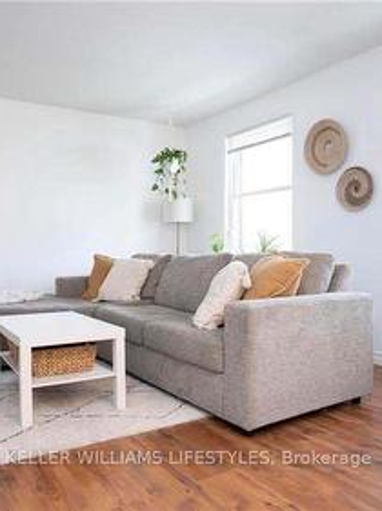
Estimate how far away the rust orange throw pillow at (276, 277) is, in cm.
244.9
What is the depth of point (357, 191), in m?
3.640
